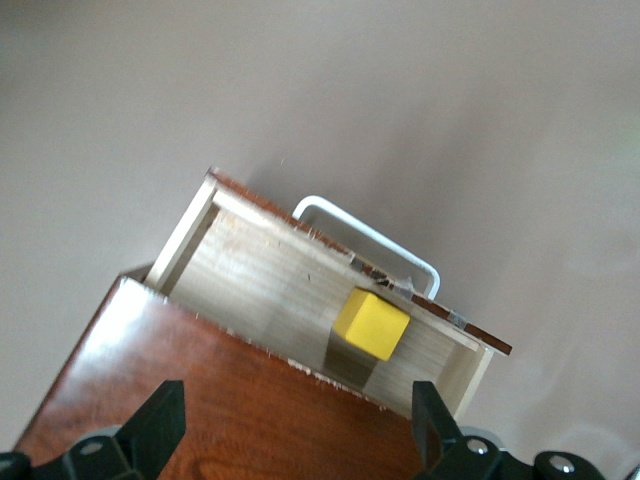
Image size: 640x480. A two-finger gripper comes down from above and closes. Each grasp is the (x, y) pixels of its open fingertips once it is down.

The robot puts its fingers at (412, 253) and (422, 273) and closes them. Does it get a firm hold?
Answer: No

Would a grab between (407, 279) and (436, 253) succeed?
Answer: Yes

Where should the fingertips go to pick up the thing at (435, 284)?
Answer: [[404, 268], [421, 252]]

